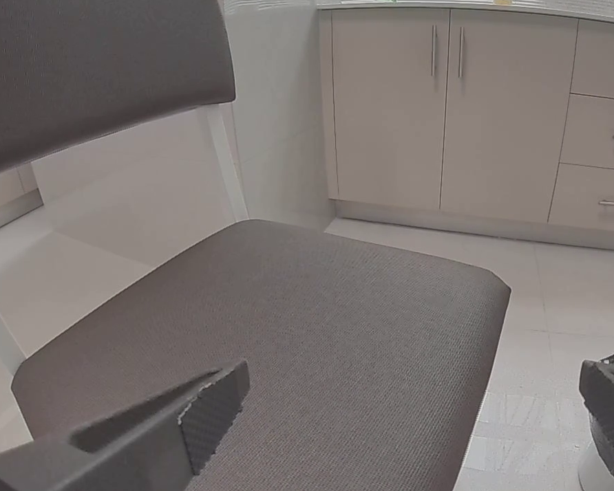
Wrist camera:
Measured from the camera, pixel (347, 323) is 12in away.
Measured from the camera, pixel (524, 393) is 26in away.
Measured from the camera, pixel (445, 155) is 41in away.
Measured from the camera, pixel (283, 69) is 36in away.
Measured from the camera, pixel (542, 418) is 23in away.
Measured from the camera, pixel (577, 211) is 37in away.
